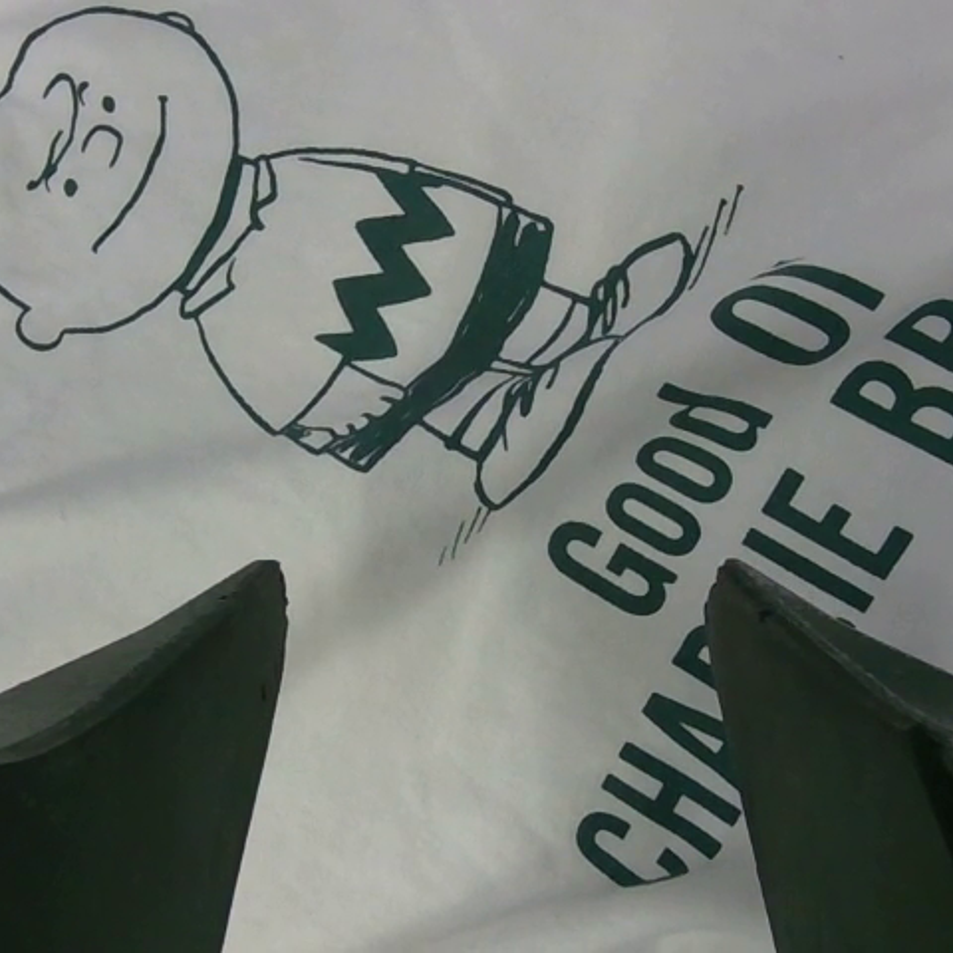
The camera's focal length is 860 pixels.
Prompt: Estimate the left/right move needed to align the gripper with the cartoon boy at (324, 298). Give it in centimeters.
Response: Taken left-right from the claw, the cartoon boy at (324, 298) is located 4.5 centimeters left.

Prompt: Estimate the left/right move needed to align the gripper with the lettering at (783, 501). Give it in centimeters.
Response: To be in line with the lettering at (783, 501), the fingertips should slide 6.3 centimeters right.

Prompt: If we only count the gripper's forward direction, how far is the lettering at (783, 501) from the fingertips? Give it in centimeters.
Response: In the gripper's forward direction, the gap from the tips to the lettering at (783, 501) measures 3.5 centimeters.

Prompt: What is the remaining forward travel for the fingers to reach the cartoon boy at (324, 298)? Give it in centimeters.
Response: Depth-wise, along the approach, the cartoon boy at (324, 298) lies in front of the fingers by 9.6 centimeters.

